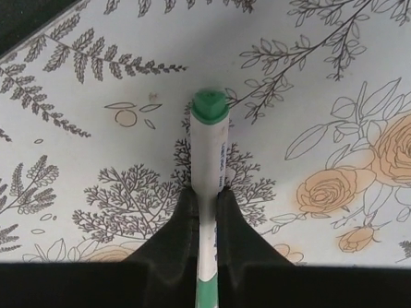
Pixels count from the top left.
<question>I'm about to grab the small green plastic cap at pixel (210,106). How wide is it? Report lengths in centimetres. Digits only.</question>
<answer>1.3</answer>
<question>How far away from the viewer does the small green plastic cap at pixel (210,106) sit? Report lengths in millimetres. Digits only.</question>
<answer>118</answer>
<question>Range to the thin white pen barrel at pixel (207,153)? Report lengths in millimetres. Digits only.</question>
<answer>127</answer>
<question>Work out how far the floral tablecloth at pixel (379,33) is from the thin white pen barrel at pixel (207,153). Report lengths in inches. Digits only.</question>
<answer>2.7</answer>
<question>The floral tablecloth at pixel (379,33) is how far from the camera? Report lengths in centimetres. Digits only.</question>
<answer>11.7</answer>
